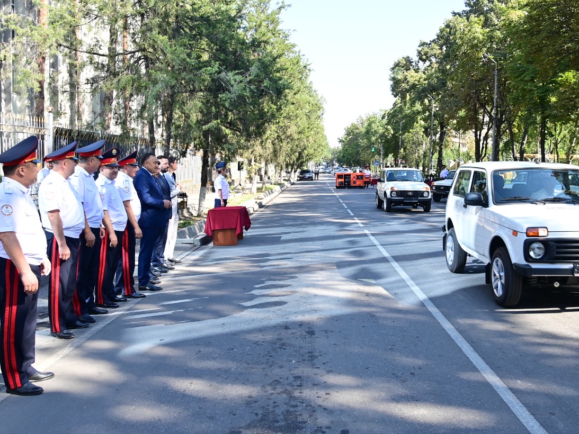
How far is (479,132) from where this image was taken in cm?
5327

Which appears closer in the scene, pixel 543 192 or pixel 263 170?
pixel 543 192

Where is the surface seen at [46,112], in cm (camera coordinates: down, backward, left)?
(-250, -1578, 579)

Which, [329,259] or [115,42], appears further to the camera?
[115,42]

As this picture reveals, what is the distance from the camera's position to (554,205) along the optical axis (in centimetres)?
845

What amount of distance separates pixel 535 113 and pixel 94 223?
112 feet

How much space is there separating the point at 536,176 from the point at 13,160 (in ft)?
22.4

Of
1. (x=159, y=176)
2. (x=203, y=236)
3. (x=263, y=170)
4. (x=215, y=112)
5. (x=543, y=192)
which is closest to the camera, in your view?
(x=543, y=192)

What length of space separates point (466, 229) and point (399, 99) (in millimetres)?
58819

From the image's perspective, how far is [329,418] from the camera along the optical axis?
465 cm

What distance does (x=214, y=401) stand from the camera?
506 cm

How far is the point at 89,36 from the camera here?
23.5 meters

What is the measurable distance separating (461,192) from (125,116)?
537 inches

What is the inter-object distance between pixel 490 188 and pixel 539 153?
6310 centimetres

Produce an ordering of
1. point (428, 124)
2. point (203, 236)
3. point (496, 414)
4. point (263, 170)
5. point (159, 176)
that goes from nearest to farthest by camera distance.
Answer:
point (496, 414), point (159, 176), point (203, 236), point (263, 170), point (428, 124)

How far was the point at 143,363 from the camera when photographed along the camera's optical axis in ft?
20.1

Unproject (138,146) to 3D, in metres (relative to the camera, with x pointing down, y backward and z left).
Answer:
(-2.51, -23.13, 5.32)

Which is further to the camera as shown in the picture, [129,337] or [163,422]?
[129,337]

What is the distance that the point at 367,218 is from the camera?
77.7ft

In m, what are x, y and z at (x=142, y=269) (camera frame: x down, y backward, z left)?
(0.80, -10.04, 2.25)

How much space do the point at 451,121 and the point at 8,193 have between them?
167 ft

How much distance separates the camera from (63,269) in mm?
7070

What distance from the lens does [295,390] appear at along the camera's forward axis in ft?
17.2
